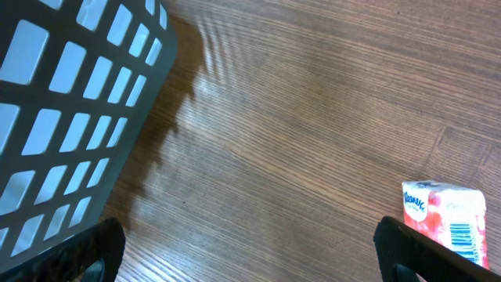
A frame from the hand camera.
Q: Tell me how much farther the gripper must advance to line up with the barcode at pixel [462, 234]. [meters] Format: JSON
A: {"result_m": 0.047}
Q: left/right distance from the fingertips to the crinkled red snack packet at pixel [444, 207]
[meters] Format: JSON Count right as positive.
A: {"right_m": 0.126}
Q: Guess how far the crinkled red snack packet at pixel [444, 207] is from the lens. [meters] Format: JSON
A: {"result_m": 0.163}
